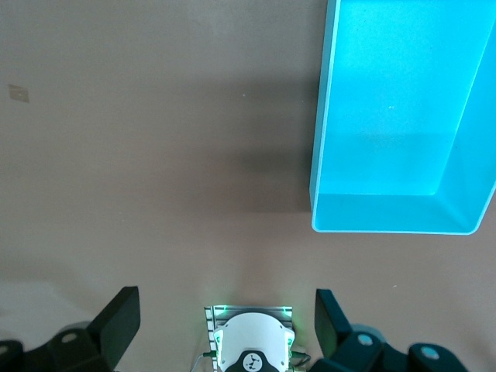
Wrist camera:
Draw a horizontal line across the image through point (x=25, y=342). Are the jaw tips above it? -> Yes.
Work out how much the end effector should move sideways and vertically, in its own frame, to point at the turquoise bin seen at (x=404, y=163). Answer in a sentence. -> Move the gripper 26.9cm right and 6.1cm up.
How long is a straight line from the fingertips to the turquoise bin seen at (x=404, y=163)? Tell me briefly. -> 43.5cm away.
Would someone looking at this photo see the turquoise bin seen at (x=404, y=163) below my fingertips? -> No.
